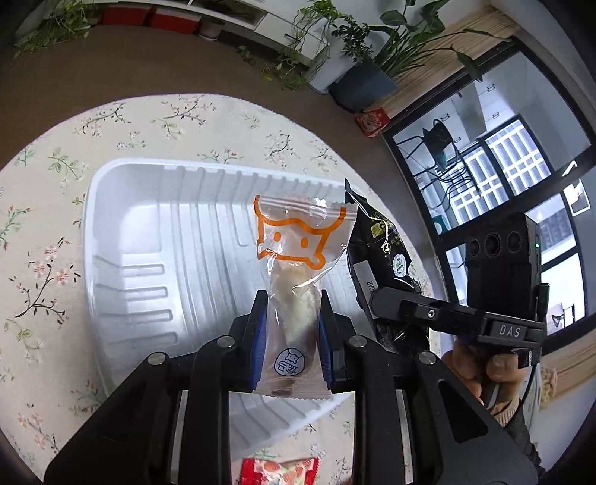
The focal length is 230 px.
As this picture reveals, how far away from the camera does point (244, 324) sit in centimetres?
9.4

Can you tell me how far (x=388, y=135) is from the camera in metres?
2.765

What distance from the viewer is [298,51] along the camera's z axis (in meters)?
1.607

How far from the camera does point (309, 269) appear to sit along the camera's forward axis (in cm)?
11.6

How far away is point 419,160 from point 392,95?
1.015 m

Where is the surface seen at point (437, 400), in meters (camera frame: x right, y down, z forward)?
(0.043, 0.047, 0.045)

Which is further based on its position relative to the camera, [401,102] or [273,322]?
[401,102]

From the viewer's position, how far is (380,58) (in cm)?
172.6

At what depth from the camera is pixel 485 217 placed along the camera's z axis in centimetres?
179.5

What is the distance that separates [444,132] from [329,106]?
165.8cm

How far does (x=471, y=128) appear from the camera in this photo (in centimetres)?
235.0

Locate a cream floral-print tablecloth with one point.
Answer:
(156, 123)

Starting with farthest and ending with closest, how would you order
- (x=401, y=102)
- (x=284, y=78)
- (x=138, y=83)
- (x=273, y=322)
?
(x=401, y=102), (x=284, y=78), (x=138, y=83), (x=273, y=322)

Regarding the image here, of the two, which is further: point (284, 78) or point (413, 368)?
point (284, 78)

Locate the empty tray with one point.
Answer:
(148, 208)

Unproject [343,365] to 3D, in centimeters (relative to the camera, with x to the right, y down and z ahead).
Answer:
(1.9, 4.5, 7.3)

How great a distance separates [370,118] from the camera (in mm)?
2237

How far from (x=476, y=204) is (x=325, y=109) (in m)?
2.453

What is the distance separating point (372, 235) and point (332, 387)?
148mm
